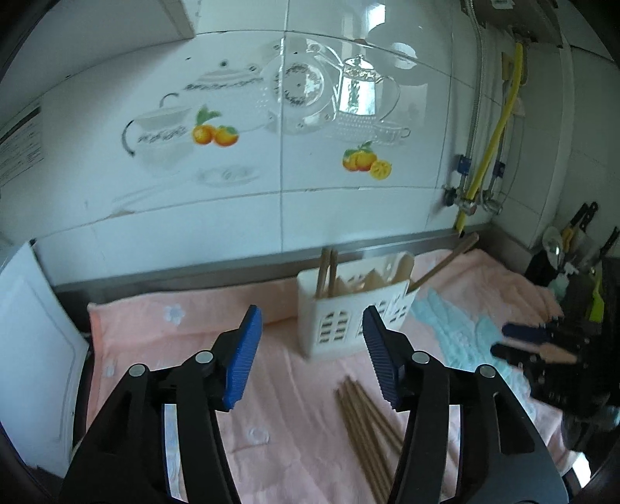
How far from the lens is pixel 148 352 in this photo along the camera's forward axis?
1.057 feet

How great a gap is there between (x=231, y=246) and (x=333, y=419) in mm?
309

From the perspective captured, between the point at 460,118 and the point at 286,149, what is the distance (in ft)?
1.247

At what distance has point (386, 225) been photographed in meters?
0.462

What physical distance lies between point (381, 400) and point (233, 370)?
310 millimetres

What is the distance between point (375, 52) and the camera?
27.1cm

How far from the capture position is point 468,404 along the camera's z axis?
0.056 meters

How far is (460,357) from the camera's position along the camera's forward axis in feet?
1.143

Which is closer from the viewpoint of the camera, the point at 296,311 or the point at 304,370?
the point at 304,370

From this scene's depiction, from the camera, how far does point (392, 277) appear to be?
0.394 meters

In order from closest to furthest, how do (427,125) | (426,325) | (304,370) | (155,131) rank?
(155,131) < (304,370) < (427,125) < (426,325)

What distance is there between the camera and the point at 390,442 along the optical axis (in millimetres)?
234

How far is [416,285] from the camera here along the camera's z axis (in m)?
0.354

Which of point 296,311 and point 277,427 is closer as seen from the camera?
point 277,427

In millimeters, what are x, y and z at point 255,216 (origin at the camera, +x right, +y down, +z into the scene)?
(-90, -54, 364)

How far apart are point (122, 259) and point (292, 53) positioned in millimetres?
419

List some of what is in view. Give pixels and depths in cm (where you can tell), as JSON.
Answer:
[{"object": "white slotted utensil caddy", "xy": [351, 310], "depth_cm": 30.5}, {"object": "yellow hose", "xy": [492, 144], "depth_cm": 37.4}, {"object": "pink towel", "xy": [186, 341], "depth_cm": 35.7}, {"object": "white board", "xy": [35, 349]}]

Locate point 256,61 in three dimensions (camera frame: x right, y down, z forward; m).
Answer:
(-0.075, -0.253, 0.238)
